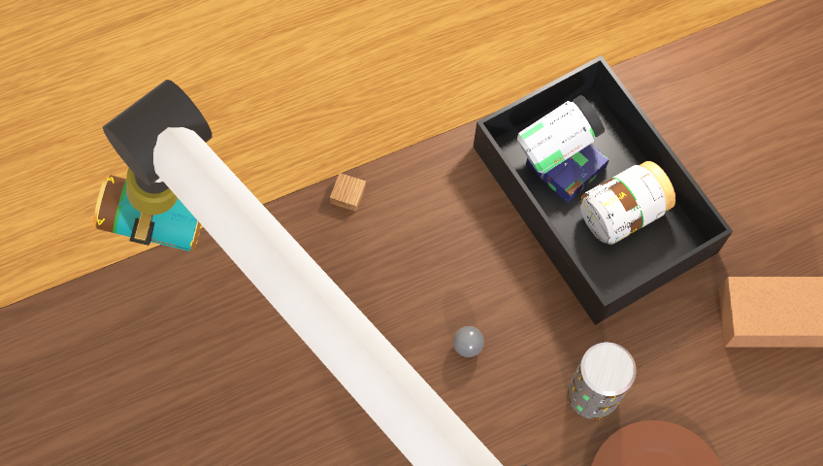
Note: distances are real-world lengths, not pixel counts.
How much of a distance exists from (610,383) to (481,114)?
114.3 centimetres

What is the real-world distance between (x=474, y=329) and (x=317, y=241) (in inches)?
9.68

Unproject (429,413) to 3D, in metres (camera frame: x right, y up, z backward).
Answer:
(0.015, -0.151, -1.053)

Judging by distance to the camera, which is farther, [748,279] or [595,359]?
[748,279]

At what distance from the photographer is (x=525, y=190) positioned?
63.90 inches

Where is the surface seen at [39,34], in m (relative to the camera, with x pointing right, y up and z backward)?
(-0.767, 0.409, -2.585)

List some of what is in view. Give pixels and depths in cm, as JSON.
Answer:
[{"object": "block", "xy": [347, 191], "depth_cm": 167.8}, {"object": "jar", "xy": [627, 202], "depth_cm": 161.7}]

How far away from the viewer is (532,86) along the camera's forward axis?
8.414 ft

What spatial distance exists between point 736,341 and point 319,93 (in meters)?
1.196

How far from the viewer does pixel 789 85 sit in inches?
69.96

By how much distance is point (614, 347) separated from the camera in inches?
58.91

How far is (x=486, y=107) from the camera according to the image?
2.544 metres

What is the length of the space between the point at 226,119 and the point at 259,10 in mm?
264

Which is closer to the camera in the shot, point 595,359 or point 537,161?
point 595,359

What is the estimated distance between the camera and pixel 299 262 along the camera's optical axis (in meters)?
1.137

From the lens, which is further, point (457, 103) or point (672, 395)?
point (457, 103)

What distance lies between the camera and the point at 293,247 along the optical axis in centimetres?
115.0

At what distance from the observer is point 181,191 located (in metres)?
1.199
